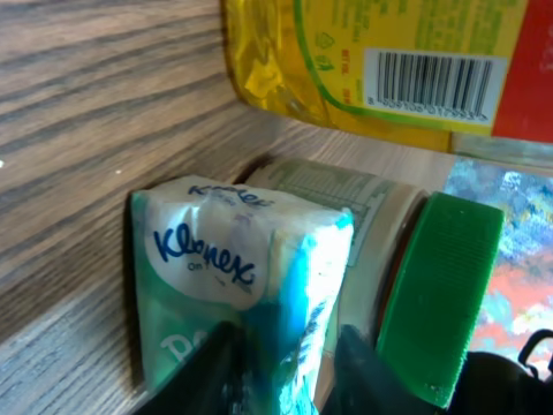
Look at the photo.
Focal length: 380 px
Prompt: Say the depth of the spot at (15, 166).
(A) 0.034 m
(B) 0.049 m
(C) 0.107 m
(D) 0.073 m
Response: (D) 0.073 m

Prompt: Would you say the spot at (209, 233) sits under 0.12 m away from the camera?
(A) Yes
(B) No
Response: (A) Yes

Prompt: In this image, is the spot at (464, 302) over 0.2 m away from the camera?
(A) No
(B) Yes
Response: (A) No

Prompt: I want to know how far the spot at (464, 302) is from the spot at (345, 374).
(A) 0.087 m
(B) 0.039 m
(C) 0.058 m
(D) 0.129 m
Response: (B) 0.039 m

Prompt: distance camera the spot at (19, 266)
(A) 0.151 m
(B) 0.079 m
Response: (B) 0.079 m

Prompt: Judging from the image, how far is the spot at (265, 314) from the spot at (15, 166)?
(A) 0.027 m
(B) 0.057 m
(C) 0.040 m
(D) 0.083 m
Response: (B) 0.057 m

